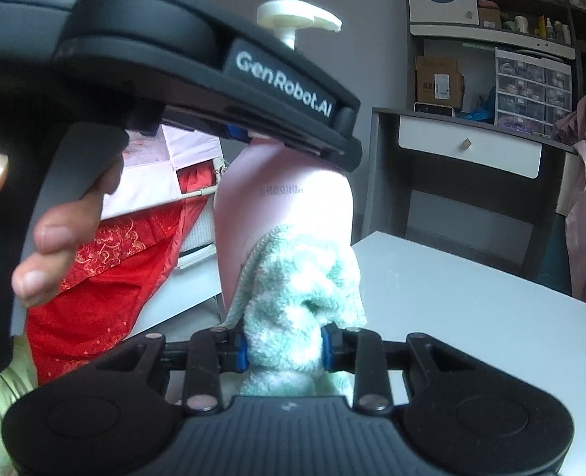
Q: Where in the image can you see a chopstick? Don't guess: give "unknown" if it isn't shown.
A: unknown
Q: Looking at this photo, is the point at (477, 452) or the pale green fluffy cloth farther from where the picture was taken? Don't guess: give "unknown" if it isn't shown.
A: The pale green fluffy cloth
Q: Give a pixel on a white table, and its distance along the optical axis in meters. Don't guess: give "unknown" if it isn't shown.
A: (468, 310), 0.277 m
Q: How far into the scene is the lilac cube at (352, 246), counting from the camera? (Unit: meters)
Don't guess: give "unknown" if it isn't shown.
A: unknown
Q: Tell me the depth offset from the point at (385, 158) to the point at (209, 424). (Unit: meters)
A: Approximately -1.197 m
